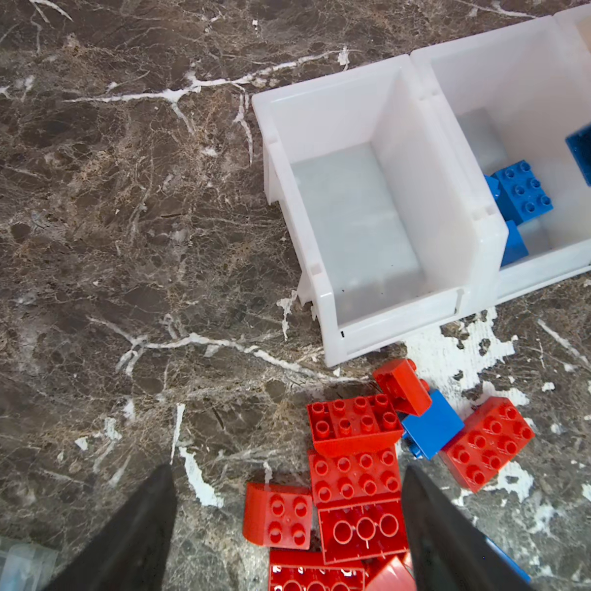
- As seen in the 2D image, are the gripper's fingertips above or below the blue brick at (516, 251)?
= below
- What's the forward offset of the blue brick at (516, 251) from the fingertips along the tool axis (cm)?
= 19.8
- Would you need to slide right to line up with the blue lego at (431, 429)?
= yes
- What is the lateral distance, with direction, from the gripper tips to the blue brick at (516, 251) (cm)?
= right: 19.1
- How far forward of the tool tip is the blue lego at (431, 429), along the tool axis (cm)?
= 11.4
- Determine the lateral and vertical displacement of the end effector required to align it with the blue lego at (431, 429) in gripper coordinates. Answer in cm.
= right: 10.7, down: 10.7
